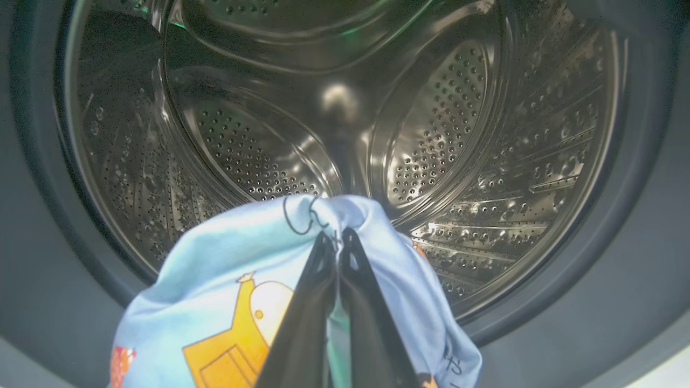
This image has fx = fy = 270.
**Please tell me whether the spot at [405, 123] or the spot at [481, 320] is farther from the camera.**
the spot at [405, 123]

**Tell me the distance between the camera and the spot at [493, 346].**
7.4 in

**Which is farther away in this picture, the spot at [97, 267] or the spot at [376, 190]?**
the spot at [376, 190]

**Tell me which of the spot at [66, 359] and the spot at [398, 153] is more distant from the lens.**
the spot at [398, 153]

